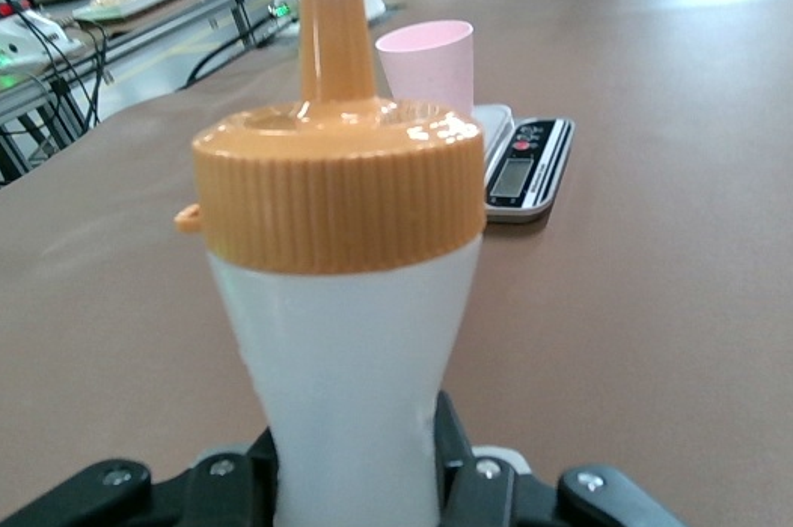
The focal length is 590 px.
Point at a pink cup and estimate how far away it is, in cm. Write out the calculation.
Position in the image: (425, 56)
Edges: (383, 67), (472, 67)
Span in the image = 472 − 383 = 89 px
Physical span ≈ 6.9 cm
Depth = focal length × physical span ÷ span in the image = 590 × 6.9 ÷ 89 = 45.7 cm
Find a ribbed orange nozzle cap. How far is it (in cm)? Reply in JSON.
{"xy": [341, 181], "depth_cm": 8.2}
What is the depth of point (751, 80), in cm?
54.4
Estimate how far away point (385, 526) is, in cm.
10.6
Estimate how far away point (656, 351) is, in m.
0.306
